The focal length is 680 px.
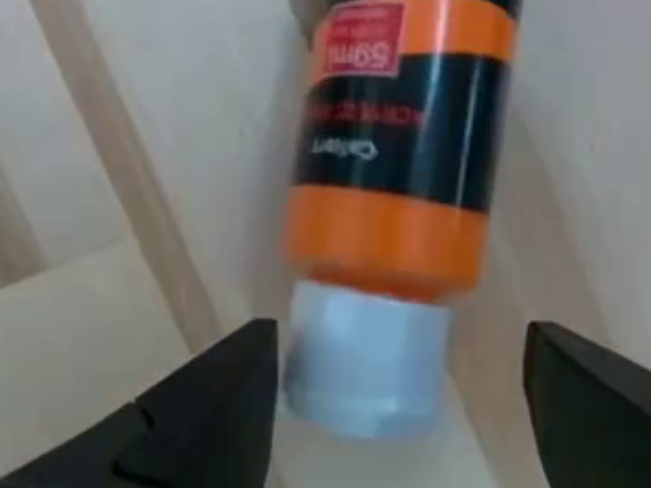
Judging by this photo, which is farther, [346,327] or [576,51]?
[576,51]

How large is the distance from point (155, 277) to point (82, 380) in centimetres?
2.3

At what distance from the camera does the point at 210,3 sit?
127mm

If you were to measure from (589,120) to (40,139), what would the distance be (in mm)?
107

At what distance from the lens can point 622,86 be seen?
0.141 m

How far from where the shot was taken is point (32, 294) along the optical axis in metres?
0.123

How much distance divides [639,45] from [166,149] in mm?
100

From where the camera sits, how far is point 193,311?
127mm

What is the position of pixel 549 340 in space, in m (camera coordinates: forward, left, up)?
(0.095, -0.031, -0.013)

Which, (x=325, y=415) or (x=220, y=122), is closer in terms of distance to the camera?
(x=325, y=415)

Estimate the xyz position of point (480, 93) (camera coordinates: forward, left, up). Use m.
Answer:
(0.102, -0.023, 0.023)

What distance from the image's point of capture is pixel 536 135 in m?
0.138

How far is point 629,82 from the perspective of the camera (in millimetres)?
141

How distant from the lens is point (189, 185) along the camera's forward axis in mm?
127

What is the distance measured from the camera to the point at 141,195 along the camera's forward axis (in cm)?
12.6

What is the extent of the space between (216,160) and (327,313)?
0.137 ft

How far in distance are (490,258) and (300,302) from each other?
4.8cm

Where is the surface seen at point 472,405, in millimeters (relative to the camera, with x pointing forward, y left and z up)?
(136, -29, -32)

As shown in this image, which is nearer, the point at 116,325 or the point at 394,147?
the point at 394,147

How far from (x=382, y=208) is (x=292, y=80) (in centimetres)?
4.3

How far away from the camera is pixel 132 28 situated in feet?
0.410
